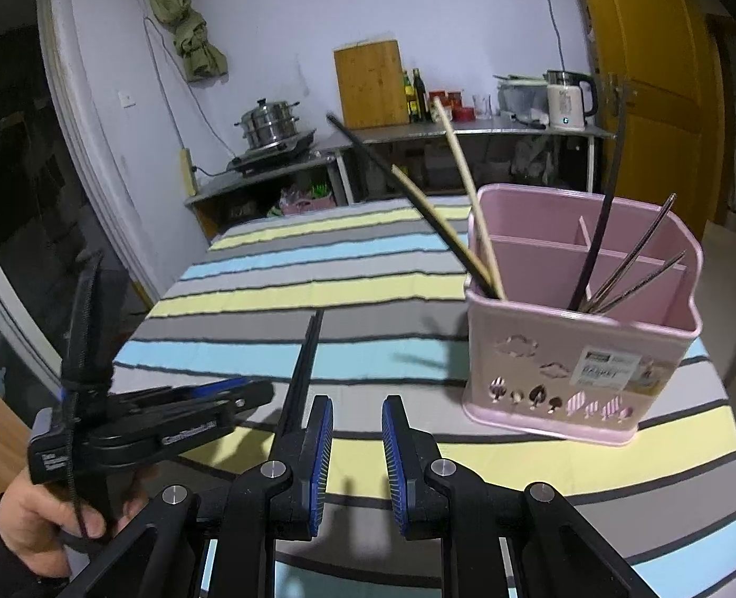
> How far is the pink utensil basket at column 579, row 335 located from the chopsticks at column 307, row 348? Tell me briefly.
I get 24.7 cm.
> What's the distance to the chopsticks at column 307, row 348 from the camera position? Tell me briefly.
It's 31.7 cm away.
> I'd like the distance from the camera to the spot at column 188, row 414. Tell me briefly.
Estimated at 13.7 cm.
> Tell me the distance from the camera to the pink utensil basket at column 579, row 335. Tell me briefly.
Somewhere near 14.0 cm.
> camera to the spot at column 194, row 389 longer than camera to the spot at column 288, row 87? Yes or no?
no
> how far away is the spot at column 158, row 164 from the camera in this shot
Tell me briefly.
Maybe 110.2 cm.
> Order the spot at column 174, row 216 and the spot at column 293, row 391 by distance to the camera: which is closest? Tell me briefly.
Should be the spot at column 293, row 391.
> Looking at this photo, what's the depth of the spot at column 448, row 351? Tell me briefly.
Roughly 27.7 cm from the viewpoint.
